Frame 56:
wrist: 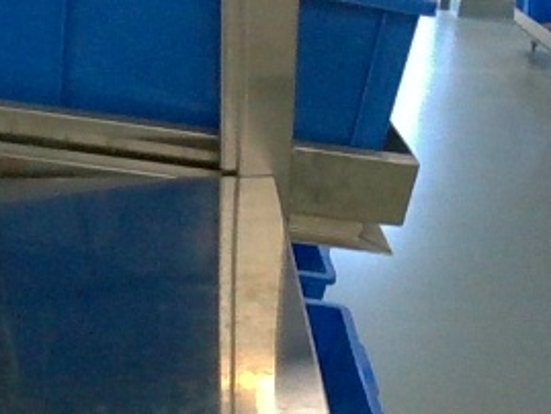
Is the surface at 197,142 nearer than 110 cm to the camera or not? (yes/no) yes
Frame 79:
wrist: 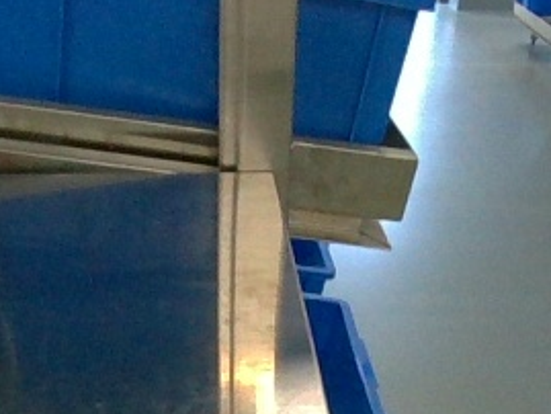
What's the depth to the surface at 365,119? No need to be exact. 84 cm
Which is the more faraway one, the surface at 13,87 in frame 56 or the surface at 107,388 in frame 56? the surface at 13,87 in frame 56
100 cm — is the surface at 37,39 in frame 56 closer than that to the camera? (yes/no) yes
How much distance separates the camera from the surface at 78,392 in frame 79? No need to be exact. 45 cm
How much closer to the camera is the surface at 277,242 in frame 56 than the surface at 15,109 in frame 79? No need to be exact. 13 cm
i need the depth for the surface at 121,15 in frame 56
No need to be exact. 79 cm
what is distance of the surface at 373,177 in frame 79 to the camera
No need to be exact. 83 cm
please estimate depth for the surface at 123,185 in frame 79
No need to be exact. 73 cm
